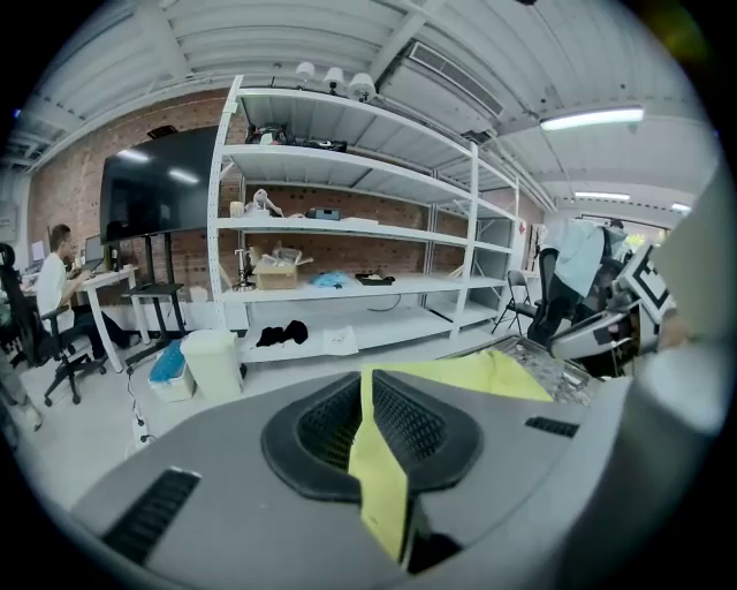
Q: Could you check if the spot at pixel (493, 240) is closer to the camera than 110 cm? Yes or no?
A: No.
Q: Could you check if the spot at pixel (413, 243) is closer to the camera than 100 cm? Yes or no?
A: No.
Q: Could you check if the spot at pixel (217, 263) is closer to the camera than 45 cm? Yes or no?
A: No.
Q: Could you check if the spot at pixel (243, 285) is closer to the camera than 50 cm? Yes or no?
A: No.
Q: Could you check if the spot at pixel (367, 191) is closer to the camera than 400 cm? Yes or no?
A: Yes.
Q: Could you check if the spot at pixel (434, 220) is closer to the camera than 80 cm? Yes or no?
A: No.
